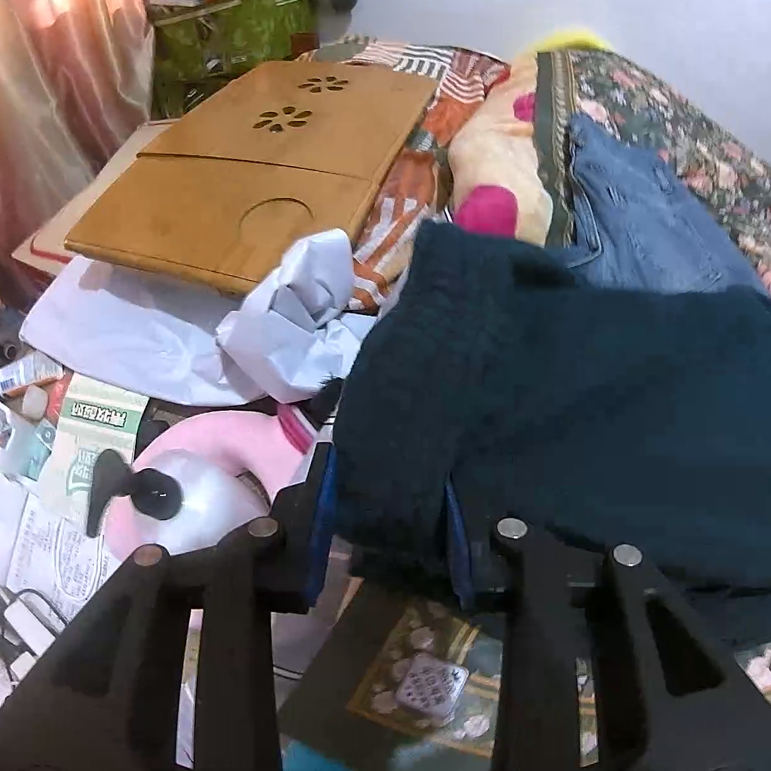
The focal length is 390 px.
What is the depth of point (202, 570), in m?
0.065
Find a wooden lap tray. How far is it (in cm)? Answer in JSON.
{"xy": [245, 172], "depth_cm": 35.5}
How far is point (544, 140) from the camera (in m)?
0.390
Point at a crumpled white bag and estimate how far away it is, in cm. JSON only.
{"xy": [289, 330], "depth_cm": 25.7}
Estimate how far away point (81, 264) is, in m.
0.404
